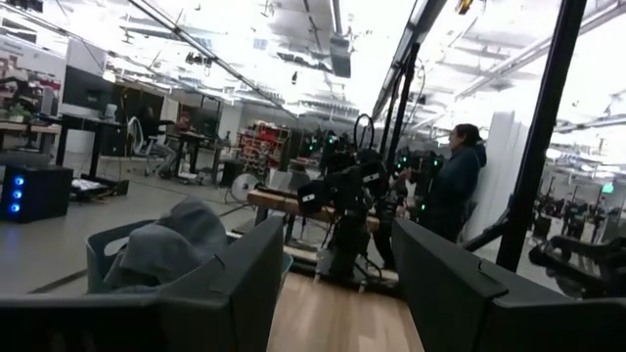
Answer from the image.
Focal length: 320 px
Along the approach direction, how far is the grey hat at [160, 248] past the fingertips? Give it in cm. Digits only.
25.4
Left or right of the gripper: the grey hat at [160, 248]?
left
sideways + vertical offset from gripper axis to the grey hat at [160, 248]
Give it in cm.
left by 21.0, down by 16.9
